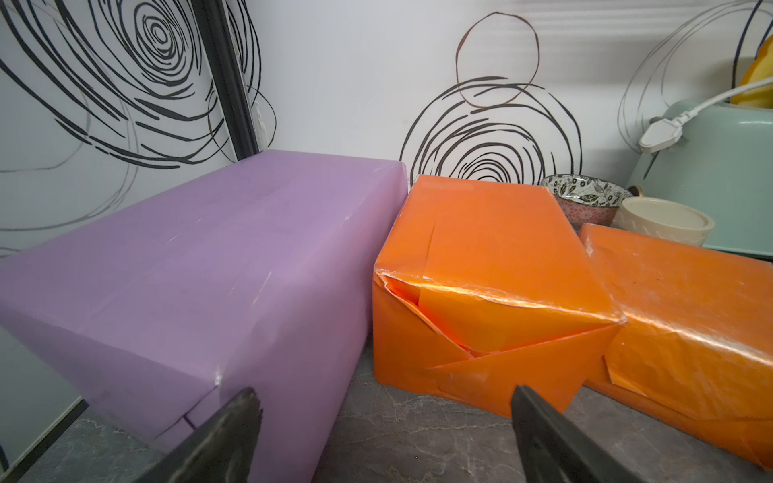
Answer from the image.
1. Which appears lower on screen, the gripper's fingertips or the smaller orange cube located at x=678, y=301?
The gripper's fingertips.
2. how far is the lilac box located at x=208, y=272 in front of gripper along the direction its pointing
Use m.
0.050
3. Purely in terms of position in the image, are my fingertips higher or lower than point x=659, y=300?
Lower.
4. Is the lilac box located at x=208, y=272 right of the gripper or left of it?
left
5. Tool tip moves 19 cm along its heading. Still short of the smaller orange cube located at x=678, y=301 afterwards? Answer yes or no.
No.
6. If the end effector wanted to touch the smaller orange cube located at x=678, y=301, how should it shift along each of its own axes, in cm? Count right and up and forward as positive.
[+20.7, -3.1, +8.9]
